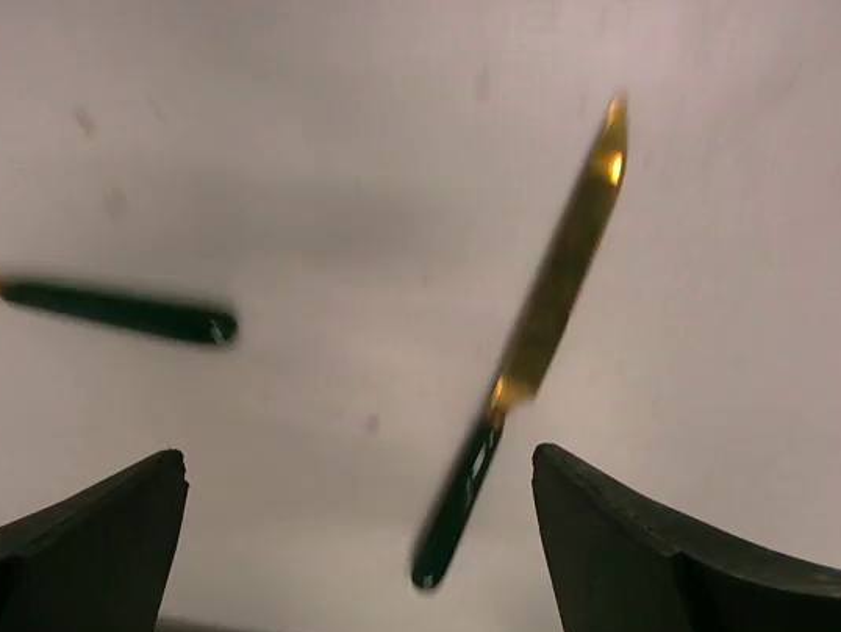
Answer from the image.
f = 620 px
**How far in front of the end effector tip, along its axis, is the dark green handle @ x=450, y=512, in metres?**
~0.040 m

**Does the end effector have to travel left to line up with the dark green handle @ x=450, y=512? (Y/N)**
N

